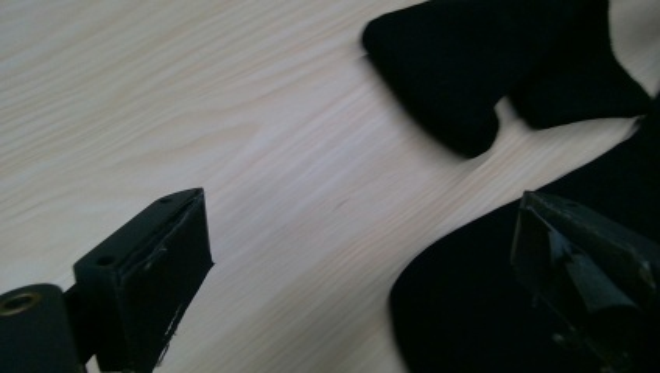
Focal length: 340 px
- Looking at this photo, what's the depth of the surface at <523, 261>?
- around 8.5 cm
- Looking at this photo, what's the depth of the surface at <340, 156>?
- around 16.7 cm
- Looking at this photo, what's the depth of the surface at <319, 149>?
- around 16.8 cm
- Looking at this photo, what's the depth of the surface at <642, 122>?
- around 18.2 cm
- Looking at this photo, what's the depth of the surface at <565, 299>?
- around 7.2 cm
